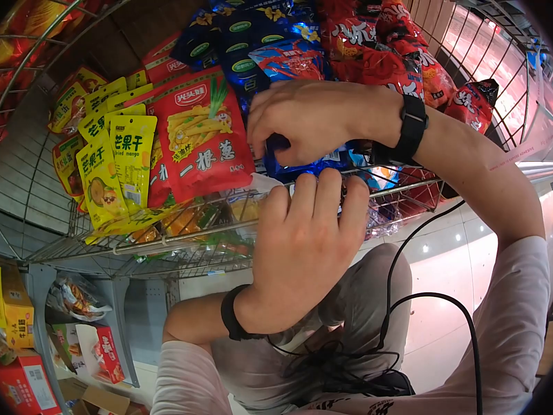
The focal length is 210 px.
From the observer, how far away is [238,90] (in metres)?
0.293

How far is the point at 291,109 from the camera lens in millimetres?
192

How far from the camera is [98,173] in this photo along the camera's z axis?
0.297 m

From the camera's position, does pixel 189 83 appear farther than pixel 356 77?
Yes

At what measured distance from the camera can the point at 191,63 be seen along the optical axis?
312 millimetres

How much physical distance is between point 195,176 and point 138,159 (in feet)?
0.384

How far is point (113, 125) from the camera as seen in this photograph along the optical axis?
0.949ft

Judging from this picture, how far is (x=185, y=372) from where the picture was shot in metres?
0.228

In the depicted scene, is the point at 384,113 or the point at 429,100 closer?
the point at 384,113

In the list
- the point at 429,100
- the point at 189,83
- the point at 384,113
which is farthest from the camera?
the point at 189,83

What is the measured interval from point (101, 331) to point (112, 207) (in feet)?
1.532

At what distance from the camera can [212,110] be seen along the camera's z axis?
303 mm

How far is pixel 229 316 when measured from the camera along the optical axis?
0.198 meters

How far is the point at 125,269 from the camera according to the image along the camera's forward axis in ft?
1.620

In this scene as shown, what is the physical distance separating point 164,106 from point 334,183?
311mm

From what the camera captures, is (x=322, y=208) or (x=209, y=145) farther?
(x=209, y=145)

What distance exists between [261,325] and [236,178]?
0.682ft

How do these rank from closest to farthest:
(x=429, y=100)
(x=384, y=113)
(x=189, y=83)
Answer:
(x=384, y=113) → (x=429, y=100) → (x=189, y=83)

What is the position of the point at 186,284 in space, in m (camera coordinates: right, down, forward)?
(-0.440, 0.382, 0.935)

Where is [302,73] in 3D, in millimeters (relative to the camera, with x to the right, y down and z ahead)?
(42, -203, 277)

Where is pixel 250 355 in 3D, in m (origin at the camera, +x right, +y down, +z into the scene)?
(-0.051, 0.315, 0.371)

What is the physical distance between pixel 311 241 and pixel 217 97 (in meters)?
0.280

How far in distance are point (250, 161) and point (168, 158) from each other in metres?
0.133
